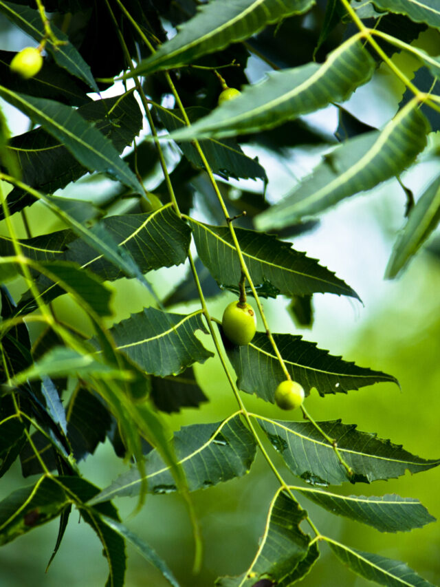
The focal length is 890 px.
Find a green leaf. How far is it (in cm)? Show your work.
Location: (288, 95)
Opposite edges: (175, 139), (372, 59)
Span in pixels = sqrt((372 - 175)^2 + (139 - 59)^2) = 213 px
Actual span: about 6.5 cm
Distance = focal length * actual span / span in pixels = 890 * 6.5 / 213 = 27.2 cm
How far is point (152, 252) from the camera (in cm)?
36.2
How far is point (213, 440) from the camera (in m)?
0.35
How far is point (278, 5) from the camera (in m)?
0.30
